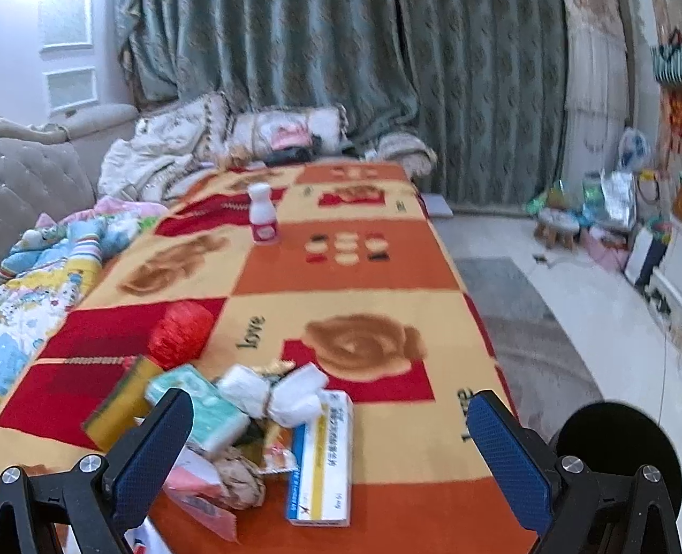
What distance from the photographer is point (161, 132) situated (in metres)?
1.70

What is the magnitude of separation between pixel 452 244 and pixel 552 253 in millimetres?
609

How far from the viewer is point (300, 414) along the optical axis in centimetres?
24.9

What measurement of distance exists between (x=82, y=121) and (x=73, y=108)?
18.0 centimetres

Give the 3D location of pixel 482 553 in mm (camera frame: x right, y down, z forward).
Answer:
(110, 203, 165)

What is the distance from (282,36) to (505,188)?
5.879ft

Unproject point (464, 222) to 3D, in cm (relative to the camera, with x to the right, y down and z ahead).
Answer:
(75.8, -34.2, 191.8)

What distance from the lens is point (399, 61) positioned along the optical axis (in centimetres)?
165.6

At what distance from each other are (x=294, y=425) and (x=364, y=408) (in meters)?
0.07

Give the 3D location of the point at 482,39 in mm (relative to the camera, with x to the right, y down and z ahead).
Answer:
(921, -1545, 1579)

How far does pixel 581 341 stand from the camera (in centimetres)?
100.0

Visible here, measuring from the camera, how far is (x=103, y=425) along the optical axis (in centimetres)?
20.0

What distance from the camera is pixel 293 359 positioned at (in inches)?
13.95

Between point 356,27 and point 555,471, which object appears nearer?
point 555,471

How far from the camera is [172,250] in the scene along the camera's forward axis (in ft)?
1.97

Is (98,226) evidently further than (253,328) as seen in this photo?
Yes

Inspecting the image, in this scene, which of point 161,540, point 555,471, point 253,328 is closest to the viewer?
point 555,471

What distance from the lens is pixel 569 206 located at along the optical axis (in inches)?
68.53

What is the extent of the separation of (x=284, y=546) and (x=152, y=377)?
18.6 centimetres

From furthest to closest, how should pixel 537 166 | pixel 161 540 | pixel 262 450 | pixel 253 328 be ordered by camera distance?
pixel 537 166
pixel 253 328
pixel 262 450
pixel 161 540

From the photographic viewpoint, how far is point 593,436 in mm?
284

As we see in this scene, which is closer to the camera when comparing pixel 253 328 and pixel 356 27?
pixel 253 328

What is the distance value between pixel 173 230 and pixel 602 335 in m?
1.52
